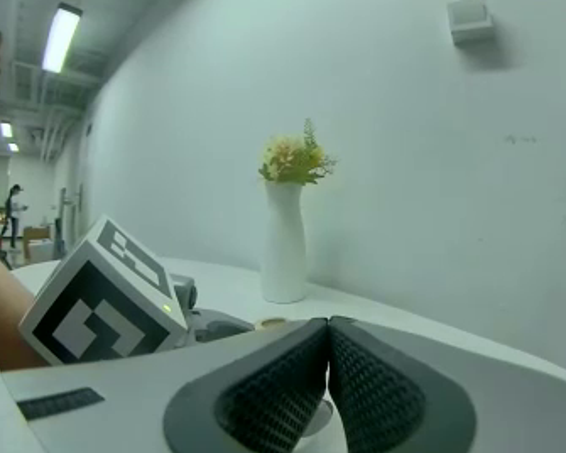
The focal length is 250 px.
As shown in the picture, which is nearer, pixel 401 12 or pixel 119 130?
pixel 401 12

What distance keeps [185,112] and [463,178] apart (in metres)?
1.095

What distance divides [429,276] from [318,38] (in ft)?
2.219

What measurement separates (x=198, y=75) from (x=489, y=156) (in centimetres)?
111.7

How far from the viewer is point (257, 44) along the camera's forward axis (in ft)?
2.425

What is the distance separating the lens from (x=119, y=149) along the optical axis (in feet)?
5.497

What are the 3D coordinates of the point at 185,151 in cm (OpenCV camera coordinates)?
(-42.0, -30.4, 102.6)

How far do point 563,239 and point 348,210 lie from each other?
1.439 ft

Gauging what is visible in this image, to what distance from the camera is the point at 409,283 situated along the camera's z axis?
1.575 ft

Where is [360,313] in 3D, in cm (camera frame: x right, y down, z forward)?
(13.5, 16.0, 43.8)

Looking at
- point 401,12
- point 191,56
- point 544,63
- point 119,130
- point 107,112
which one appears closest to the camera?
point 544,63

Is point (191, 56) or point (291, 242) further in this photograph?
point (191, 56)

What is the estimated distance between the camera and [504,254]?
1.171 ft

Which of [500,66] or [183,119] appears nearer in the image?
[500,66]

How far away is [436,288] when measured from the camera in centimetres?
44.3

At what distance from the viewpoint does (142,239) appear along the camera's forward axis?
4.426ft

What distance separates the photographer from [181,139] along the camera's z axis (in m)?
1.049

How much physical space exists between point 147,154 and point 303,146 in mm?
1165

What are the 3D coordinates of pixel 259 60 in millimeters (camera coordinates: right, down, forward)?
(-96, -543, 733)

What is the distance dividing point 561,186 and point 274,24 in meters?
0.912

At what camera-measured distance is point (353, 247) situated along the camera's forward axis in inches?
21.99

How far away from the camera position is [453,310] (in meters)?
0.424

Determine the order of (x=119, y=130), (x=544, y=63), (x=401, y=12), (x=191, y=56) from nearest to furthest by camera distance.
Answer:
(x=544, y=63), (x=401, y=12), (x=191, y=56), (x=119, y=130)
